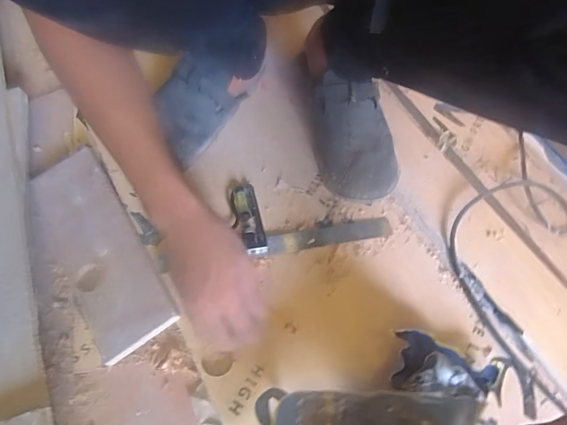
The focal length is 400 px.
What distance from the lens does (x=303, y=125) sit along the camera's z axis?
0.62m

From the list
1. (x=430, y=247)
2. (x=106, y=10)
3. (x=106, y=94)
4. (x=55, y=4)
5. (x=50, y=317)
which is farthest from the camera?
(x=430, y=247)

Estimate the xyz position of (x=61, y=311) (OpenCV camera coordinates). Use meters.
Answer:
(-0.266, 0.119, 0.469)

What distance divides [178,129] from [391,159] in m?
0.30

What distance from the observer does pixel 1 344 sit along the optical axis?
404 mm

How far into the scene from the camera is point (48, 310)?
1.538 feet

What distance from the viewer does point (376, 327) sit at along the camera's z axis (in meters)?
0.47

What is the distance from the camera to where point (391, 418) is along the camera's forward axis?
349mm

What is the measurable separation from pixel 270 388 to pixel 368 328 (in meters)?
0.13

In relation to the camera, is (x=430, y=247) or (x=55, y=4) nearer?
(x=55, y=4)

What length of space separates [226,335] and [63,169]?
0.34 m

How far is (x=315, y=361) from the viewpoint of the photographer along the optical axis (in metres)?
0.45

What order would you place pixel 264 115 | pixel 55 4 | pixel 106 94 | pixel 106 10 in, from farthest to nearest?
pixel 264 115, pixel 106 94, pixel 106 10, pixel 55 4

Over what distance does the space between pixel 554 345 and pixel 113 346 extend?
1.656ft

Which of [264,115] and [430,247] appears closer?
[430,247]

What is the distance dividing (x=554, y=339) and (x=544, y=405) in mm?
80

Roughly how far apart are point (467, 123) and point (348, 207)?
0.28 m

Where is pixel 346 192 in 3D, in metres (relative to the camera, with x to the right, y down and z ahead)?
(0.081, -0.026, 0.534)

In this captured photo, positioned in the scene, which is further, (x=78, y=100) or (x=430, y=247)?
(x=430, y=247)

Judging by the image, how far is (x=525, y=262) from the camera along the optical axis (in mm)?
546

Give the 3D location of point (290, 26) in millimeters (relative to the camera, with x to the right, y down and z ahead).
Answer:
(12, -329, 717)

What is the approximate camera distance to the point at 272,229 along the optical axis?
524mm

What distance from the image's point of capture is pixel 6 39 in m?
0.66
